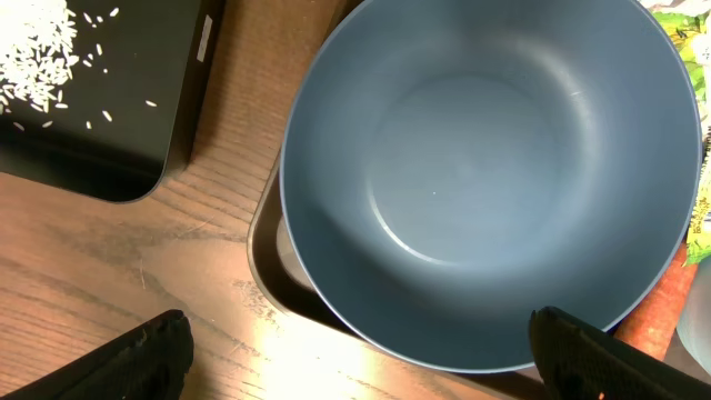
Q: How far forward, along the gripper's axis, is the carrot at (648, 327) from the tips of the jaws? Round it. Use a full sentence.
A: Counting only the direction the gripper points, the carrot at (648, 327) is ahead of the jaw tips by 9 cm.
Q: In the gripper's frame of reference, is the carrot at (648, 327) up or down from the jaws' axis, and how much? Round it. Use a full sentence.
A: The gripper's vertical error to the carrot at (648, 327), expressed in its own frame, is 9 cm down.
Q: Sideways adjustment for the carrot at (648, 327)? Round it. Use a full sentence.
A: The horizontal offset in the image from the tool tip to the carrot at (648, 327) is 18 cm right.
